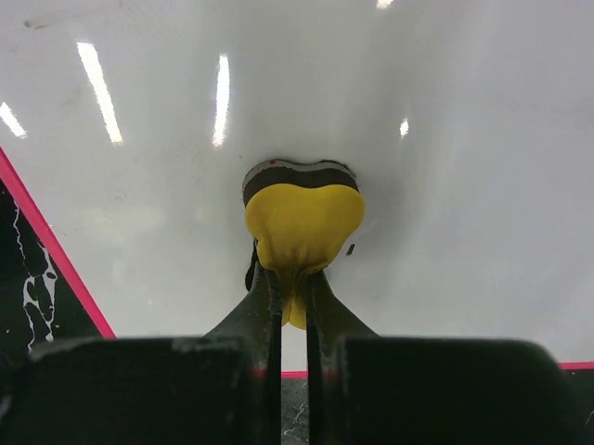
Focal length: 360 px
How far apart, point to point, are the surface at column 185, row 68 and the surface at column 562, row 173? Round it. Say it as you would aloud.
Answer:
Fifteen centimetres.
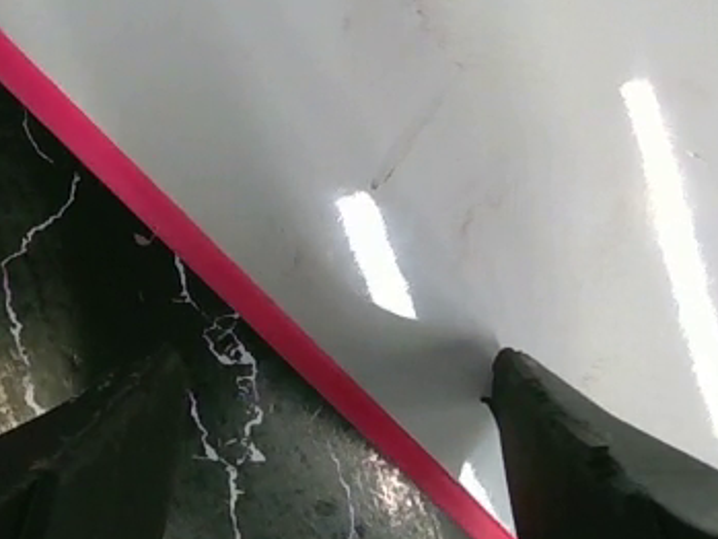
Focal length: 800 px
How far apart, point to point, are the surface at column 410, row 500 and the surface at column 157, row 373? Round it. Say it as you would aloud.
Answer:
Fifteen centimetres.
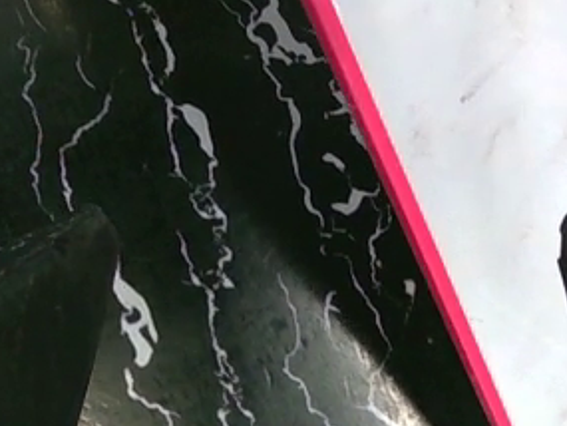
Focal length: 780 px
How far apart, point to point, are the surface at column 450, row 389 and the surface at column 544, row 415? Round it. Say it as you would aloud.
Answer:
Seven centimetres.
